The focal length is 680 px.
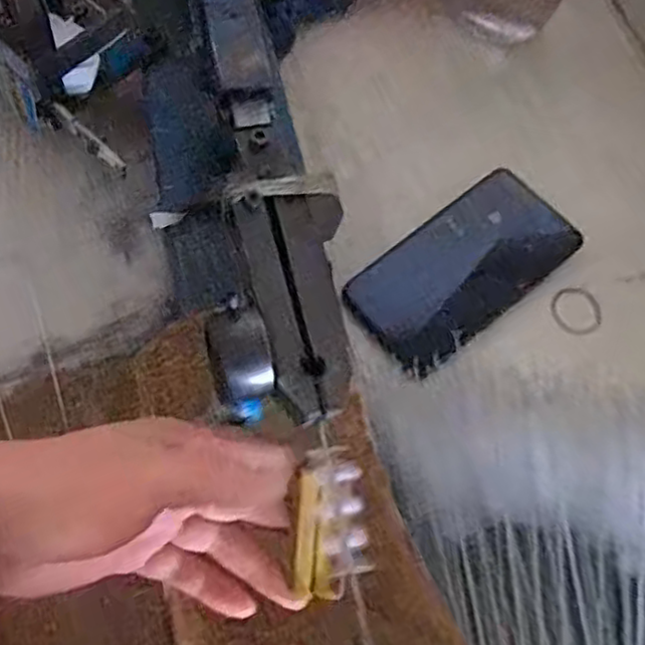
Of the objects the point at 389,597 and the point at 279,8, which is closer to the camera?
the point at 389,597

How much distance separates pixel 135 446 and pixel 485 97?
16.92 inches

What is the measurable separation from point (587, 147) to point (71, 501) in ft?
1.540

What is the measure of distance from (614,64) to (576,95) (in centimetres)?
3.9

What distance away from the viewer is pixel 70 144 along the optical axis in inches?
19.00

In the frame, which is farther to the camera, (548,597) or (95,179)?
(95,179)

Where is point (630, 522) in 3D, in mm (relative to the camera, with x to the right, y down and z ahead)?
(137, 87, 389)

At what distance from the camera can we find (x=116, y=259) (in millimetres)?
469

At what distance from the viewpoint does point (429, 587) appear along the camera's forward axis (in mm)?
393

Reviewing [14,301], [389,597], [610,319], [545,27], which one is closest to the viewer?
[389,597]

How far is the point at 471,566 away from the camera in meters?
0.400

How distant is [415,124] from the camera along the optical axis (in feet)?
1.821

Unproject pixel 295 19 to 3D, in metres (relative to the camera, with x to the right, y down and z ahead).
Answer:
(-0.022, -0.254, 0.542)

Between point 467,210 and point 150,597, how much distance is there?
1.068 feet

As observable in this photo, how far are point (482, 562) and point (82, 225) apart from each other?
31.9 cm

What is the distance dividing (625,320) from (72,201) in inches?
15.41

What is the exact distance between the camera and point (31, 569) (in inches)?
10.56

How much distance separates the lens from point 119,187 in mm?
481

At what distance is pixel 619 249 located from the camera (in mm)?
537

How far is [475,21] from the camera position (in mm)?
576

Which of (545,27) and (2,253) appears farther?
(545,27)

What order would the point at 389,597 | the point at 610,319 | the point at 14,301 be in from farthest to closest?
the point at 610,319
the point at 14,301
the point at 389,597

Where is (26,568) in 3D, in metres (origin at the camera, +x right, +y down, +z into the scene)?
(-0.115, 0.092, 0.266)
